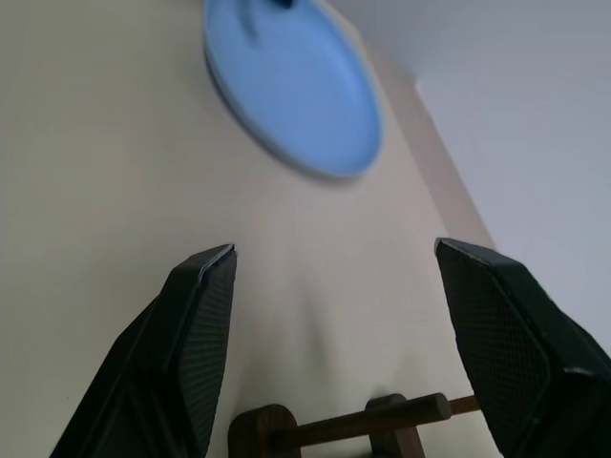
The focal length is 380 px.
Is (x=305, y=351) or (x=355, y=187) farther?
(x=355, y=187)

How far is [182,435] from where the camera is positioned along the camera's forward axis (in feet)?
0.214

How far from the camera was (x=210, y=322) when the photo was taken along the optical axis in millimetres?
75

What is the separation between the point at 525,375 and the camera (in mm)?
62

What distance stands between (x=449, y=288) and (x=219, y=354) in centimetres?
5.8

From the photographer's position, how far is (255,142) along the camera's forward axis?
26.5cm

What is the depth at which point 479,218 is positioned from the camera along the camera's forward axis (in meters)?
0.618

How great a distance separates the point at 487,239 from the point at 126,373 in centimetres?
62.2

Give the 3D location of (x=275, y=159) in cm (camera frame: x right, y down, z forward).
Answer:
(-1.8, -5.0, 27.4)

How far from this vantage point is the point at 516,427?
6.5 centimetres

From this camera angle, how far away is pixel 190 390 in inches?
2.53

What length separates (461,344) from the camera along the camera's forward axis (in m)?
0.088

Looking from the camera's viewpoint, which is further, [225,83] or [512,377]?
[225,83]

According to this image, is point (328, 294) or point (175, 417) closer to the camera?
point (175, 417)

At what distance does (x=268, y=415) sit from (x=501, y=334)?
0.414 feet

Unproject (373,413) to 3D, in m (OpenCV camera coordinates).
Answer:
(0.027, 0.069, 0.139)

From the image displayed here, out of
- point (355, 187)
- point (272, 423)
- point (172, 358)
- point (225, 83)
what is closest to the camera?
point (172, 358)

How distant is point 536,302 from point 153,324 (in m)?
0.066

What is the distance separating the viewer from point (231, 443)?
161 mm

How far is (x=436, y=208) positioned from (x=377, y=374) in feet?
0.981

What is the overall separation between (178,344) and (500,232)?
0.648m

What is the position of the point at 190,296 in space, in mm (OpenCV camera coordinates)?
(-20, 12, 69)

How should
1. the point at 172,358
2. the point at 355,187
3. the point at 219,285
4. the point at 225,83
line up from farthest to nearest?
the point at 355,187
the point at 225,83
the point at 219,285
the point at 172,358
